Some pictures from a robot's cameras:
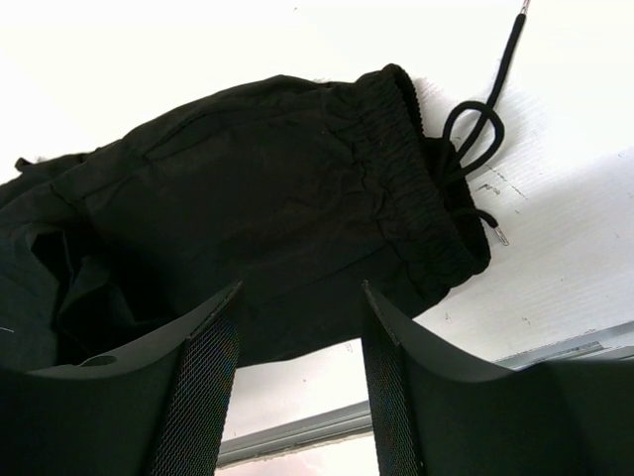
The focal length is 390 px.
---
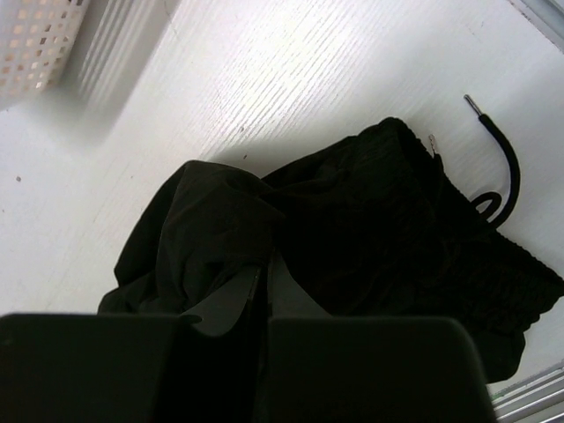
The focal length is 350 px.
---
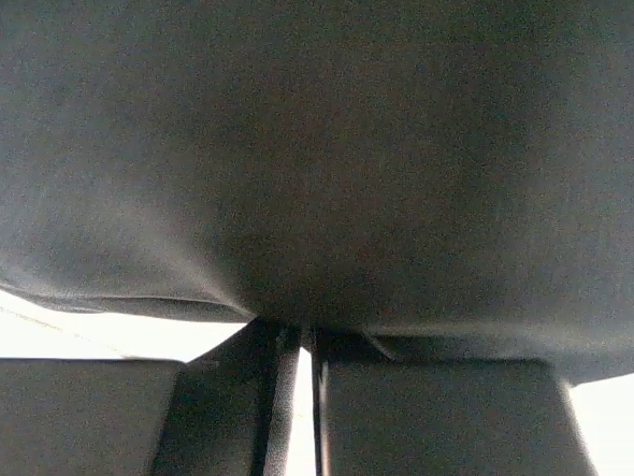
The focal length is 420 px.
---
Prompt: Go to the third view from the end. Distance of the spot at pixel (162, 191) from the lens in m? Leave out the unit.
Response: 0.318

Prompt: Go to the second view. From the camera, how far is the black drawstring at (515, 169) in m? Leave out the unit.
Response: 0.232

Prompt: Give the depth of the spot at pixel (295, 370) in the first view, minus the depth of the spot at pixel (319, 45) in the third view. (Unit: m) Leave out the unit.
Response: 0.298

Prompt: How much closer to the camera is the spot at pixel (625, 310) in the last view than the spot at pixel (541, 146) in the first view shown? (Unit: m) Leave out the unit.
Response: 0.135

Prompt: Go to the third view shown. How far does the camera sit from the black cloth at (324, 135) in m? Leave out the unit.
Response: 0.087

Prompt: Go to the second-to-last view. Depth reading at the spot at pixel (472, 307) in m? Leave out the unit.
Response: 0.256

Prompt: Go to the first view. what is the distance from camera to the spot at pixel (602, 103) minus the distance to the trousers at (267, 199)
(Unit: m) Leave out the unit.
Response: -0.065

